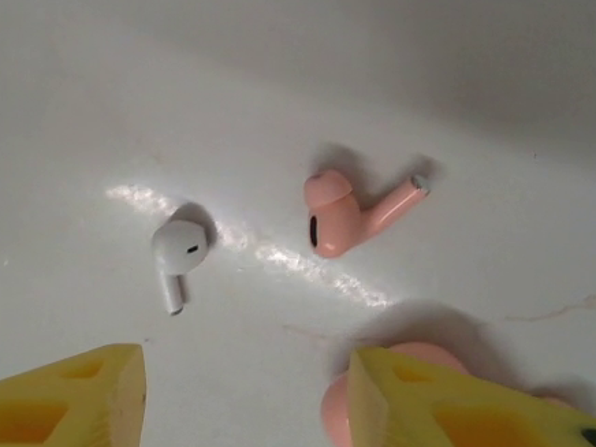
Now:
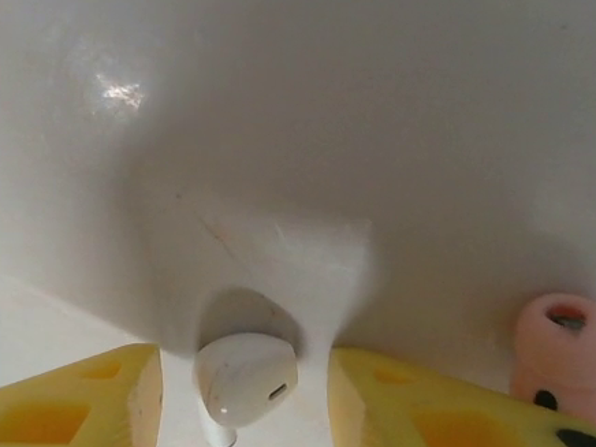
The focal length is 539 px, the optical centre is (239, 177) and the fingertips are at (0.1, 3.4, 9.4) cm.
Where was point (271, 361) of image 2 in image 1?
[190, 232]
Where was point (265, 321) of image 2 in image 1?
[191, 217]
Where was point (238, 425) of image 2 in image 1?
[178, 272]
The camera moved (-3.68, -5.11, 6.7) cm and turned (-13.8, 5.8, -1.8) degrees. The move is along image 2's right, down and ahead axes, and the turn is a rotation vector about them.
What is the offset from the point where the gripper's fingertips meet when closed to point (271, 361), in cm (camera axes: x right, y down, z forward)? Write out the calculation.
Same point in image 1: (190, 232)
Lens distortion: small
Corrected for the turn = (190, 232) rotated by (13.8, -5.8, 1.8) degrees = (134, 99)
Disparity in y = 99 − 361 = -262 px
Pixels from centre = 99 − 177 = -78 px
Depth = (focal length × move down − pixels from centre × move ahead) ÷ disparity = (539 × (-5.11) − (-78) × 6.7) ÷ (-262) = (-2754.29 − (-522.6)) ÷ (-262) = -2231.69 ÷ (-262) = 8.5 cm
Right of the camera = (x − centre x) × depth ÷ focal length = (271 − 239) × 8.5 ÷ 539 = 0.5 cm
Down from the camera = (y − centre y) × depth ÷ focal length = (361 − 177) × 8.5 ÷ 539 = 2.9 cm
Offset = (right, down, depth) − fingertips = (0.5, 2.9, 8.5) − (0.1, 3.4, 9.4) = (0.4, -0.5, -0.9) cm
Would the fingertips close on that exact spot? yes
